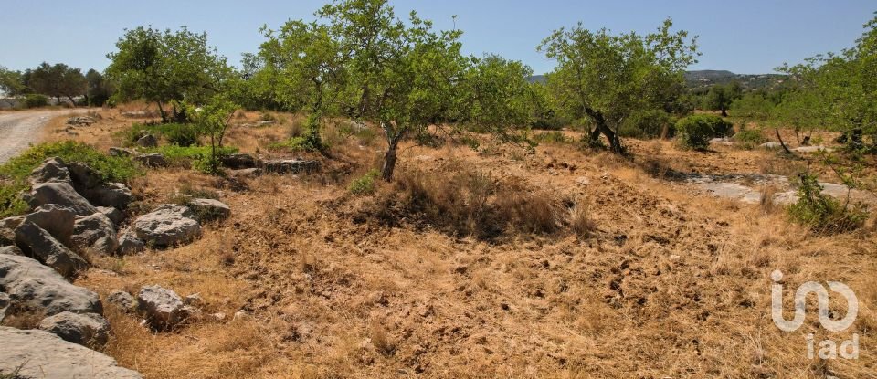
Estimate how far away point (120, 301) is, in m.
5.145
